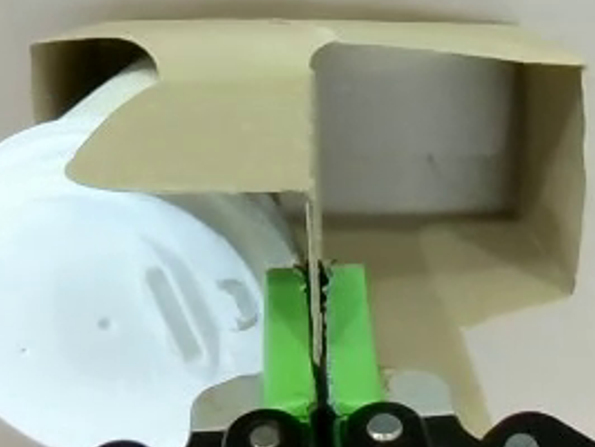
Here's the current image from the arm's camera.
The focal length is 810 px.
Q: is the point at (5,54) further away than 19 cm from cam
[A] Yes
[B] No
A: A
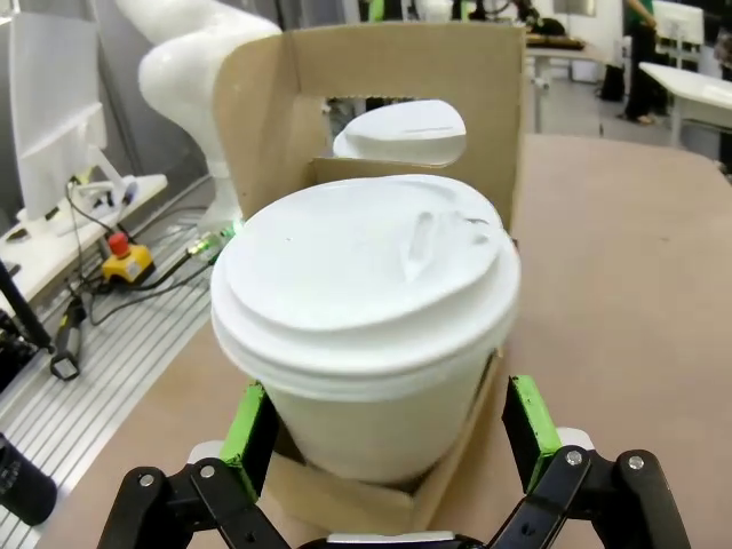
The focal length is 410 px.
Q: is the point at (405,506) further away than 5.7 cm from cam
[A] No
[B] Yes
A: B
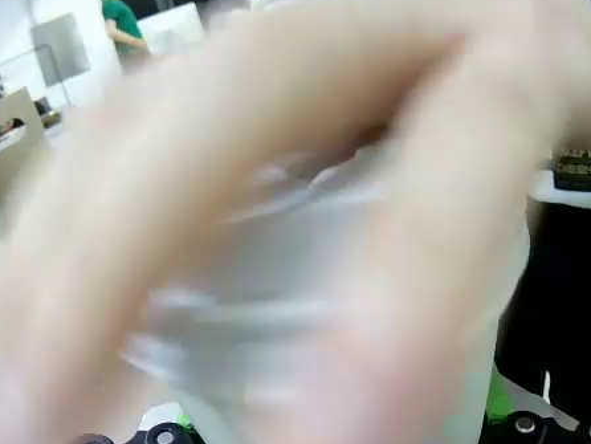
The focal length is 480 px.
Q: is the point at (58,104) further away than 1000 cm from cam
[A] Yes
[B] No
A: B
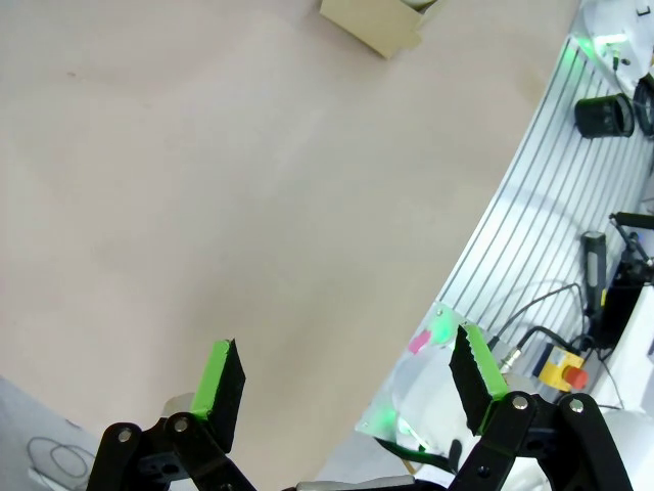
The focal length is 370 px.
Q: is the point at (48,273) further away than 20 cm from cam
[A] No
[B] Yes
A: B
